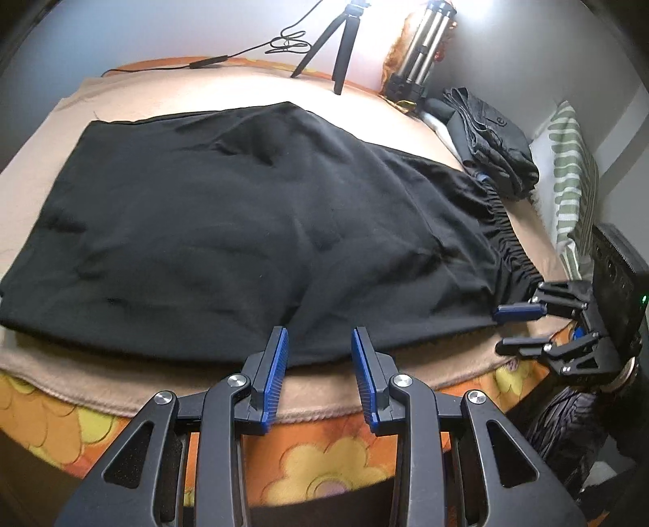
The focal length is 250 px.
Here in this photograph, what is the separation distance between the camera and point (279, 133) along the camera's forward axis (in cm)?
20.0

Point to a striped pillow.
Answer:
(572, 170)

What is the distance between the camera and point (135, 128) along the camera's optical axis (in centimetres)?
15.9

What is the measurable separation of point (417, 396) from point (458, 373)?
0.13 metres

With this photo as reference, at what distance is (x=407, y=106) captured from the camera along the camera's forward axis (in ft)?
1.40

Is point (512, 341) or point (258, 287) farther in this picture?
point (512, 341)

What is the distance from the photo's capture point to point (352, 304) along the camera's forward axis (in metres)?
0.15

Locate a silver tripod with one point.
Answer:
(422, 53)

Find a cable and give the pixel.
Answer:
(252, 49)

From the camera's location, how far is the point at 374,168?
0.714ft

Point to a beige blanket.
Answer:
(49, 361)

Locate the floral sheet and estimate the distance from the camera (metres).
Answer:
(316, 458), 0.105 metres

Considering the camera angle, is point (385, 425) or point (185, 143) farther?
point (185, 143)

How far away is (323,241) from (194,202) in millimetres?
90

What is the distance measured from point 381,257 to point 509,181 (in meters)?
0.40

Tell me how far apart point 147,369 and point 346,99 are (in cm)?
45.3

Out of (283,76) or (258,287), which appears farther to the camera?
(283,76)

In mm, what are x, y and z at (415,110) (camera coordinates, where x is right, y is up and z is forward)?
(217, 368, 463)

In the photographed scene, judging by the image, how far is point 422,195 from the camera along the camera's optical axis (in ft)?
0.78

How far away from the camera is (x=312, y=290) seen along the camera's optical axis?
5.73 inches

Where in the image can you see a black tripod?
(347, 47)

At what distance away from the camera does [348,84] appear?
16.66 inches

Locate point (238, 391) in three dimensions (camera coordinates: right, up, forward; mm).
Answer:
(-26, -39, 70)
